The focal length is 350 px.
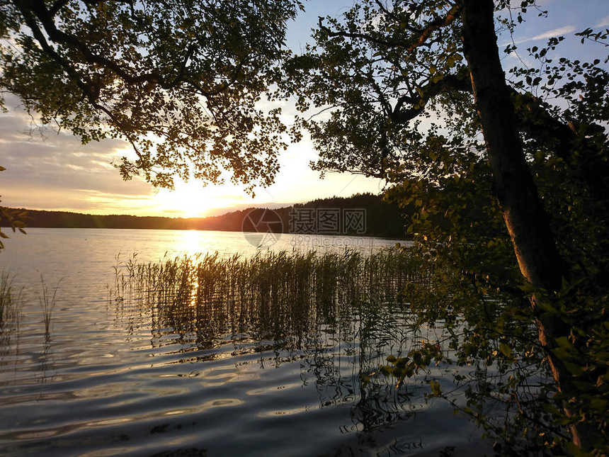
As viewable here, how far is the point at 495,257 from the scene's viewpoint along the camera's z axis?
462 cm

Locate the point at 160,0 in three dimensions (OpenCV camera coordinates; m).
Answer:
(-4.28, -6.78, 10.41)

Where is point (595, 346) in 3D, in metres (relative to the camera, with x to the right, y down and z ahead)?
(1.71, 0.69, 2.06)

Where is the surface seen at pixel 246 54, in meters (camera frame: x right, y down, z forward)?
(-1.81, -5.44, 10.98)

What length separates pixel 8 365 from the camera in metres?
7.00

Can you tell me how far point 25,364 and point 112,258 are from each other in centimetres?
2709

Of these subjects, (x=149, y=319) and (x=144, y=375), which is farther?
(x=149, y=319)

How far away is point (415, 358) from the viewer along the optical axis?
2848 millimetres

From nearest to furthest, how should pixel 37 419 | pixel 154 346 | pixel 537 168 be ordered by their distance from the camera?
pixel 537 168 < pixel 37 419 < pixel 154 346

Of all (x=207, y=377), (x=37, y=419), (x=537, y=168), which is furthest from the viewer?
(x=207, y=377)

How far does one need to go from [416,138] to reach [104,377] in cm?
895

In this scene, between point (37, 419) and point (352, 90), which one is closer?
point (37, 419)

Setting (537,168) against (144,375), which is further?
(144,375)

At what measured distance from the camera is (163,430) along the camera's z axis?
466 centimetres

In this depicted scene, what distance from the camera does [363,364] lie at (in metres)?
7.03

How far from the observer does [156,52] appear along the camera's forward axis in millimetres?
10617

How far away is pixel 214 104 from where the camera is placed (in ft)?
39.9

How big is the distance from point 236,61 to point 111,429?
10.3m

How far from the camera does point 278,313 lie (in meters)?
11.5

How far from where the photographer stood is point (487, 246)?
14.6 feet

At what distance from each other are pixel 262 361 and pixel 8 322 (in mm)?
8213

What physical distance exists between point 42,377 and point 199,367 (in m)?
2.80

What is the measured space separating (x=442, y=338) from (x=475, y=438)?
4684 mm
